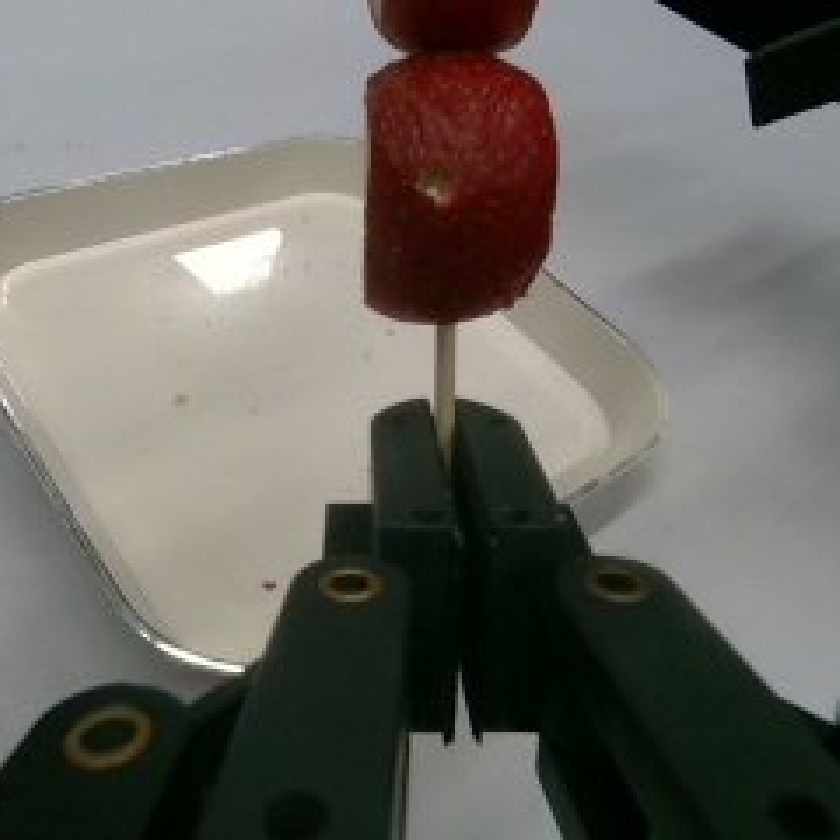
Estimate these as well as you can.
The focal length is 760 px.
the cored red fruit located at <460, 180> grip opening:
21 mm
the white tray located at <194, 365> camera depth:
195 mm
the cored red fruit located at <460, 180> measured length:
29 mm
